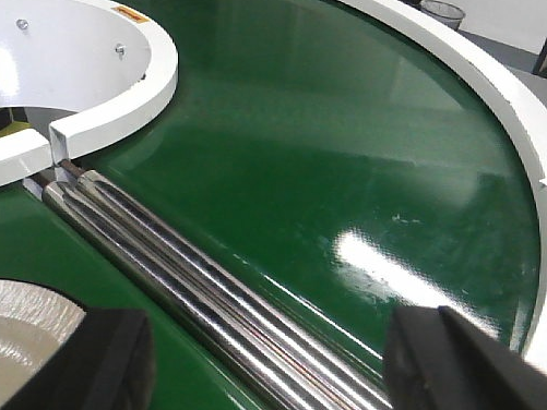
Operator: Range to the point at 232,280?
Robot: The point at 232,280 is at a depth of 52.5 cm.
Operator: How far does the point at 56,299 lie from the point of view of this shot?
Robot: The z-distance from the camera to the point at 56,299 is 41.6 cm.
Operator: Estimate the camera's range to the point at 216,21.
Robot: From the viewpoint of this photo, the point at 216,21 is 108.3 cm away.
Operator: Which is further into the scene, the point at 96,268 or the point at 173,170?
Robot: Comparing the point at 96,268 with the point at 173,170, the object at greater depth is the point at 173,170.
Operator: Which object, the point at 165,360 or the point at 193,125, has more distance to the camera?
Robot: Of the point at 165,360 and the point at 193,125, the one with the larger depth is the point at 193,125.
